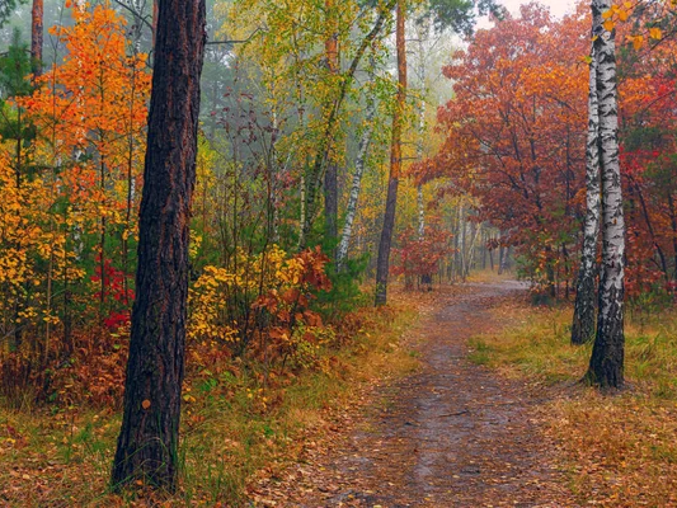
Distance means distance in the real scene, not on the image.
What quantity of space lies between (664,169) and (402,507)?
47.0 feet

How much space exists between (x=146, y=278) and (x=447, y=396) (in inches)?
225

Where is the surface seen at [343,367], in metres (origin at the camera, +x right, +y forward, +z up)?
(0.09, 9.49, -1.99)

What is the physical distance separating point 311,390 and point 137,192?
7710mm

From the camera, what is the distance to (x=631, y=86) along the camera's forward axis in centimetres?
1617

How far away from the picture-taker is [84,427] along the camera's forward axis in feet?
20.4

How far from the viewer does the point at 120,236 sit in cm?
853

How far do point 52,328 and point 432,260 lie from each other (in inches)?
707

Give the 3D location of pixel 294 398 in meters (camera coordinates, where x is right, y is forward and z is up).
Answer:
(-0.62, 7.56, -2.01)

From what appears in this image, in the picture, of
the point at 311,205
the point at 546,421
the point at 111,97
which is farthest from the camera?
the point at 311,205

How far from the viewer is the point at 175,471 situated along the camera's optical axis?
4470 millimetres

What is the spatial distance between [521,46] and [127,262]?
2277cm

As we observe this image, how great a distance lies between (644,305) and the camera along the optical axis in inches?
620

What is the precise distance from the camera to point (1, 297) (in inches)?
300

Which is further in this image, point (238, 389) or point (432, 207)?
point (432, 207)

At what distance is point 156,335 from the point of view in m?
4.28

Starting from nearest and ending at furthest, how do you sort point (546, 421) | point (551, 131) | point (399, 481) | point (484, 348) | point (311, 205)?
point (399, 481)
point (546, 421)
point (311, 205)
point (484, 348)
point (551, 131)

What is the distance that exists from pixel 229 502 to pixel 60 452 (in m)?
2.14

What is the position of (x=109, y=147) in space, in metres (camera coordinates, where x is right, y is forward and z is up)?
(-3.56, 8.33, 1.65)

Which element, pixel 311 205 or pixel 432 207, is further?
pixel 432 207

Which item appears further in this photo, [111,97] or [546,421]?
[111,97]

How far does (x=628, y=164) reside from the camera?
1619 centimetres

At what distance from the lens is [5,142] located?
8833mm
